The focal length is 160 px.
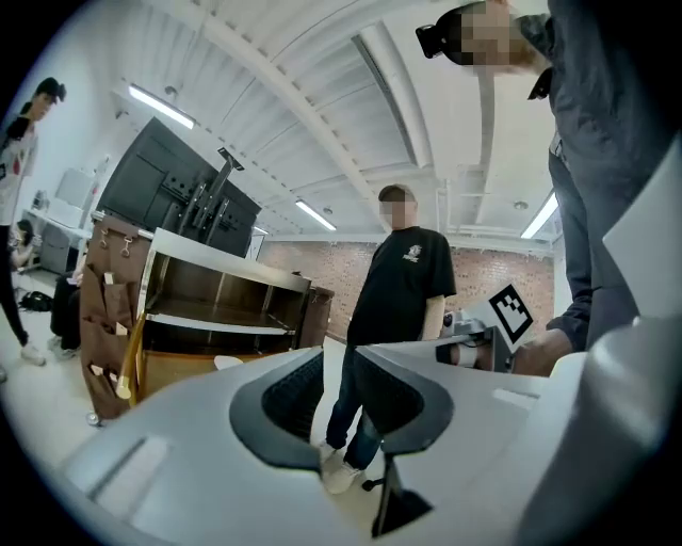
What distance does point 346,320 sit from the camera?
3.865 meters

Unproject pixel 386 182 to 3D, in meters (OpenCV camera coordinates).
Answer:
(0.741, -1.475, 2.461)

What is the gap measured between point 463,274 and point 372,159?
9.083 feet

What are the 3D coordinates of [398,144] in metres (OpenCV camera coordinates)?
(0.708, -1.602, 1.676)

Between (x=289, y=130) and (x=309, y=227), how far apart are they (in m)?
3.515

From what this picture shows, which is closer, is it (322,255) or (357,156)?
(357,156)

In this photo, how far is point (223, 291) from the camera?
909 millimetres

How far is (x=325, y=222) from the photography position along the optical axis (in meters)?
3.657

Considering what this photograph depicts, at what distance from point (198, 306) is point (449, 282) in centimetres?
118.7

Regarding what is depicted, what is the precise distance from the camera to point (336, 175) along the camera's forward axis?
2.603 m

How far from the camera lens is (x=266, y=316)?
1.030 metres

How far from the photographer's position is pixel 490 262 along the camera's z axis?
2.631m

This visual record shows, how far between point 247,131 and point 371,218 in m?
3.038

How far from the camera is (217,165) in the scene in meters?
2.537

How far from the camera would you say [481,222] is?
247.7cm

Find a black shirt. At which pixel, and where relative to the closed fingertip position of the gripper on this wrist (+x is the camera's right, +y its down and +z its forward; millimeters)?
(405, 278), offset (252, -19, 525)

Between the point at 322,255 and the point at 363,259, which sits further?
the point at 322,255

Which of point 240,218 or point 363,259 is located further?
point 363,259
